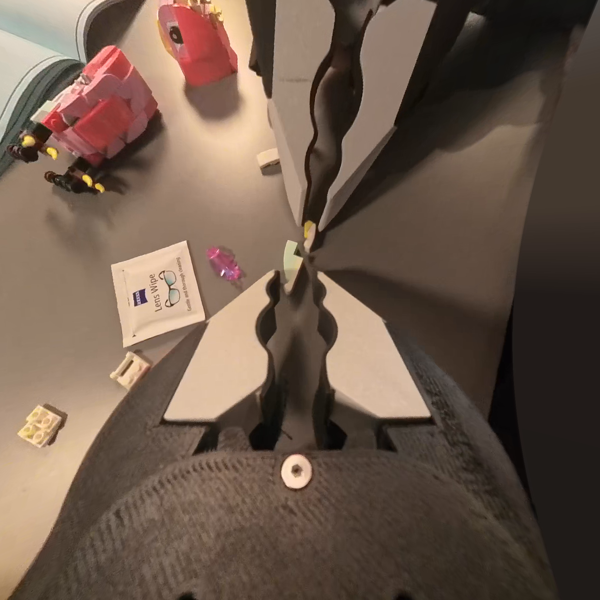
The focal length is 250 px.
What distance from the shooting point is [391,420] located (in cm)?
6.4

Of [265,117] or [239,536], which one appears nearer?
[239,536]

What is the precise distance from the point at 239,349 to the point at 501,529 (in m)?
0.072

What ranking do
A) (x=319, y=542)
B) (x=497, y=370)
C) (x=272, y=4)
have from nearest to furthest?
(x=319, y=542)
(x=272, y=4)
(x=497, y=370)

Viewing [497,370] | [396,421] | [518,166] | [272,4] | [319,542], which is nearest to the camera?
[319,542]

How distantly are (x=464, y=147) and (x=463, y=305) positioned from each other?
0.358 feet

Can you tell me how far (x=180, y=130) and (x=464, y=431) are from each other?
23.5 centimetres

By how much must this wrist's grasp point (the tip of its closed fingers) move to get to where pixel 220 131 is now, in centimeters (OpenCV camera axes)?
(-5.7, -10.6, 3.0)

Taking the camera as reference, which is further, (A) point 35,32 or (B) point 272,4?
(A) point 35,32

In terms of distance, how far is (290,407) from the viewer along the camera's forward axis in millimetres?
140

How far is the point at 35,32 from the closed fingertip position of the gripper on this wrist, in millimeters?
292

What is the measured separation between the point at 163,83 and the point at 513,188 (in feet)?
0.859

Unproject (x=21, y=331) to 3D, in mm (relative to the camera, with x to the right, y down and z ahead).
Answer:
(-173, 19, 156)

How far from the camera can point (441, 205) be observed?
6.37 inches

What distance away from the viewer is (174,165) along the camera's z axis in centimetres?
17.7

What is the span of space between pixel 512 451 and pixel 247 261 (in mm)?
193

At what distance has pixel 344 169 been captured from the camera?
0.131 m

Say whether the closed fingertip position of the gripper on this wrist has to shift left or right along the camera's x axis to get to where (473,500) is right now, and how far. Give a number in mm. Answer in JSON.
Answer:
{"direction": "right", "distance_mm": 32}

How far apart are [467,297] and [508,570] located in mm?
135

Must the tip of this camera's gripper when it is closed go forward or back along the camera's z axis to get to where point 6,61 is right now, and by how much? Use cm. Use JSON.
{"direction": "forward", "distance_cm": 3.0}

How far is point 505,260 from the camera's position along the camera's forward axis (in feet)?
0.499

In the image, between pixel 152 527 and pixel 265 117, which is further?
pixel 265 117

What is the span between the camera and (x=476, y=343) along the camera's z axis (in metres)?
0.143

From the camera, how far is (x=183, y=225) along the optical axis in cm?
16.7

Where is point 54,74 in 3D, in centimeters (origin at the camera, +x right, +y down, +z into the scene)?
(-18.1, -16.6, 18.6)

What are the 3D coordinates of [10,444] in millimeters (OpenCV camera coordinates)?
(-163, 81, 142)

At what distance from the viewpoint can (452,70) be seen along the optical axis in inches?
7.23
